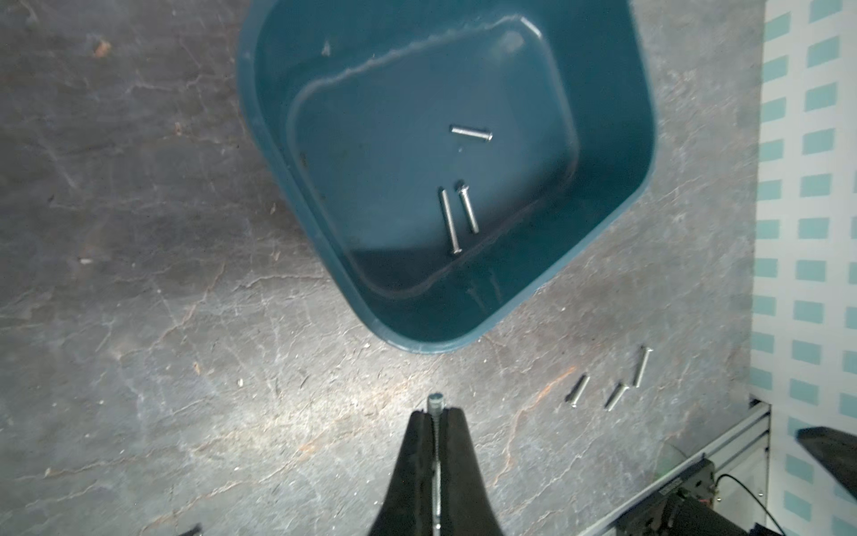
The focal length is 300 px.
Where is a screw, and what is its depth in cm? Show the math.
Pixel: (462, 188)
Edges: (461, 183), (478, 232)
Size in pixels = √((478 − 461)² + (232 − 183)²) = 52 px
True size ≈ 3.5 cm
Depth = focal length × true size ÷ size in pixels = 300 × 3.5 ÷ 52 = 20.2 cm
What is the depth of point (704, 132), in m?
0.370
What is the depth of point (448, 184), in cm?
20.9
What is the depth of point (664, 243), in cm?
34.0
